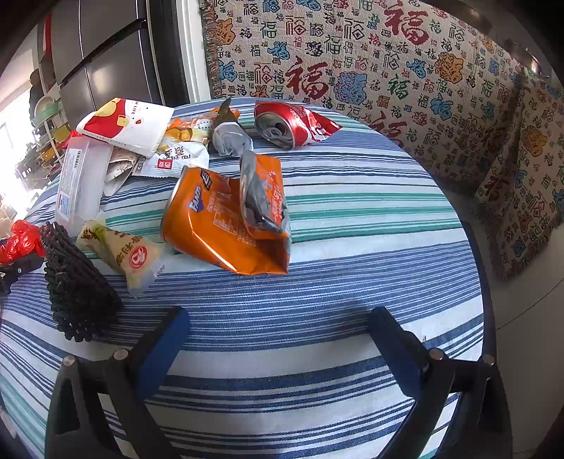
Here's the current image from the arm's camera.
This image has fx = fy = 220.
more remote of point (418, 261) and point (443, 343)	point (418, 261)
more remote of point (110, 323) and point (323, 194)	point (323, 194)
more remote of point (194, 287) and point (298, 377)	point (194, 287)
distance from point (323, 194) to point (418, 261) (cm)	9.5
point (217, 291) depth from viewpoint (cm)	12.2
